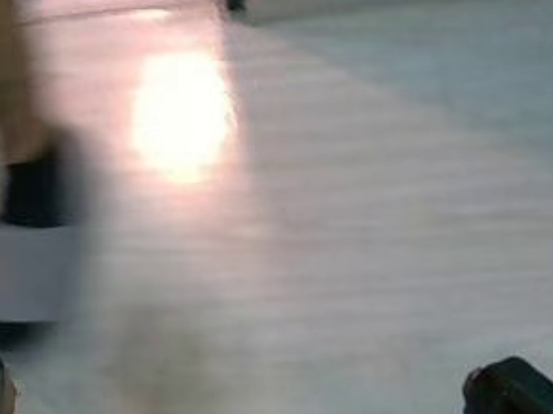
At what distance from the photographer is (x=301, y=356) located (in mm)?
684

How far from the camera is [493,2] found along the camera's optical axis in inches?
35.23

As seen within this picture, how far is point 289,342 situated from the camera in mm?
689

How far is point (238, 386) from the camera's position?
66.8 cm

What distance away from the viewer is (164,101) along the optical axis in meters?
0.80

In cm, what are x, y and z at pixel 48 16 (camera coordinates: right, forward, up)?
(-24.9, 83.9, 20.8)

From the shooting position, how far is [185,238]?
73.0 cm

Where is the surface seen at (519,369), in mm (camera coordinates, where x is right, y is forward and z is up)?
(30, 99, -20)

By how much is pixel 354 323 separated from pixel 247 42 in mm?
326

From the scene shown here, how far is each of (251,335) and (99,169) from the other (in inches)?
8.96

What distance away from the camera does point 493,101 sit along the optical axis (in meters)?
0.84

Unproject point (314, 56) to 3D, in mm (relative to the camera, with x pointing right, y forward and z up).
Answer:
(36, 841, 156)

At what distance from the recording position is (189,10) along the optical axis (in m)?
0.85

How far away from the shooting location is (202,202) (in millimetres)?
749

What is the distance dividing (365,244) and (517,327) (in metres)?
0.15

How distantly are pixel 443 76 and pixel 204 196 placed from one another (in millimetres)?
287

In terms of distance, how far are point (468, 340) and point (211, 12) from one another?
17.04 inches
